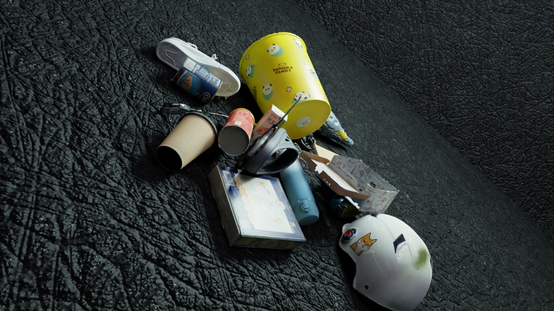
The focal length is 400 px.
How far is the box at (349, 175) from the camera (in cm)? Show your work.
Edges: (304, 150), (382, 213)
True size parallel to the image plane ≈ 27.2 cm
Apparent size = √((382 − 304)² + (213 − 150)²) = 100 px
Distance from the camera = focal length × true size / apparent size = 400 × 27.2 / 100 = 108.8 cm
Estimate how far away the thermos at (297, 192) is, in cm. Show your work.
Edges: (288, 166), (312, 224)
True size parallel to the image plane ≈ 15.8 cm
Apparent size = √((312 − 288)² + (224 − 166)²) = 63 px
Distance from the camera = focal length × true size / apparent size = 400 × 15.8 / 63 = 100.3 cm
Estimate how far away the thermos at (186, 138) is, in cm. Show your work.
Edges: (209, 118), (165, 169)
True size parallel to the image plane ≈ 13.8 cm
Apparent size = √((209 − 165)² + (169 − 118)²) = 67 px
Distance from the camera = focal length × true size / apparent size = 400 × 13.8 / 67 = 82.4 cm
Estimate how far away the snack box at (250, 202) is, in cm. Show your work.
Edges: (209, 173), (305, 240)
True size parallel to the image plane ≈ 25.0 cm
Apparent size = √((305 − 209)² + (240 − 173)²) = 117 px
Distance from the camera = focal length × true size / apparent size = 400 × 25.0 / 117 = 85.5 cm
